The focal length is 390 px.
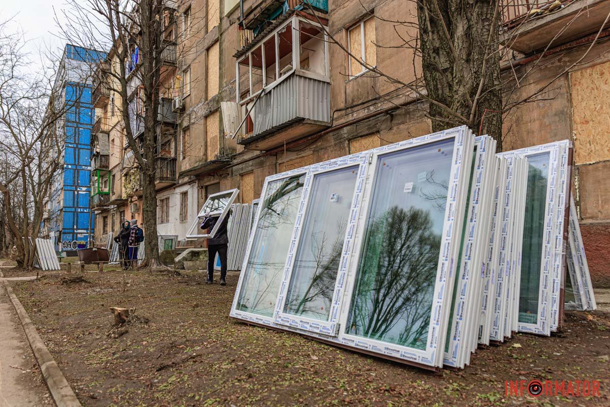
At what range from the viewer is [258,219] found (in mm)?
5121

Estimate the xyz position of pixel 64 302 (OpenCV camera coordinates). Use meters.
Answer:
(-4.18, 1.72, 6.83)

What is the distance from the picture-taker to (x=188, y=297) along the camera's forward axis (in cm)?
666

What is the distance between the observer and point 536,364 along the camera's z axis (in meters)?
3.00

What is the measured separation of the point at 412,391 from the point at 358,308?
943mm

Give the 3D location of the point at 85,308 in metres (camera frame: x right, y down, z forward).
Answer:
(-3.47, 1.65, 6.22)

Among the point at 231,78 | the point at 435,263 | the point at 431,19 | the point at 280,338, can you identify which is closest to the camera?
the point at 435,263

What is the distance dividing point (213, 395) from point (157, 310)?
3.29 meters

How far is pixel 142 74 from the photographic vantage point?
12.3 meters

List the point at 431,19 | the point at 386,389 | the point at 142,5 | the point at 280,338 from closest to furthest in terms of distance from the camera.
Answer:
the point at 386,389
the point at 280,338
the point at 431,19
the point at 142,5

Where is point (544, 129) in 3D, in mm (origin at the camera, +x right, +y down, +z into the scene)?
(4213, -1303, 6934)

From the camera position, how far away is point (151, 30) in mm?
12203

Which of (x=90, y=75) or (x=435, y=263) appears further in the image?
(x=90, y=75)

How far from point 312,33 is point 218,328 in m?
10.2

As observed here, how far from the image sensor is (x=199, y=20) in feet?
61.9

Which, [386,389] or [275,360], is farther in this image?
[275,360]

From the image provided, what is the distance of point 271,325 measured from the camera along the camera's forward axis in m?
4.09

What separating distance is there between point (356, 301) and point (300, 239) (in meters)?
1.13

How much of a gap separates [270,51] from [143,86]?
448 centimetres

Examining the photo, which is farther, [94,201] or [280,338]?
[94,201]

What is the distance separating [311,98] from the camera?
11.1 m

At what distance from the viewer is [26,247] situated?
1495cm

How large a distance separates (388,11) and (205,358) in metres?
9.31
